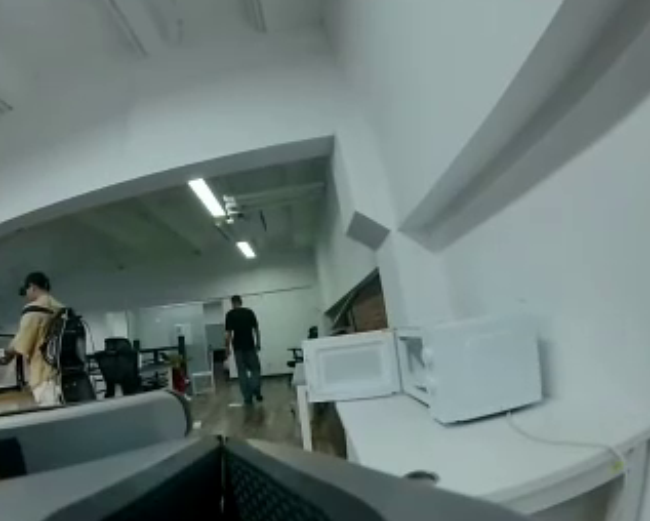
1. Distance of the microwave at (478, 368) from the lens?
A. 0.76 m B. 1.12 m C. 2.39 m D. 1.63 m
A
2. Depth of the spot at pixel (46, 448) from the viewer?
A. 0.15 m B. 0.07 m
B
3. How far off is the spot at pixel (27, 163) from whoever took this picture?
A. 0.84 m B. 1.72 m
B
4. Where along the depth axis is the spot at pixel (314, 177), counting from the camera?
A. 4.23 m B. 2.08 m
A
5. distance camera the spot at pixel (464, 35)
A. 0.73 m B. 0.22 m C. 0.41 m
A
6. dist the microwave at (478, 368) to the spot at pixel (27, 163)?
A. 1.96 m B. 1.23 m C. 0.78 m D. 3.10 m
D
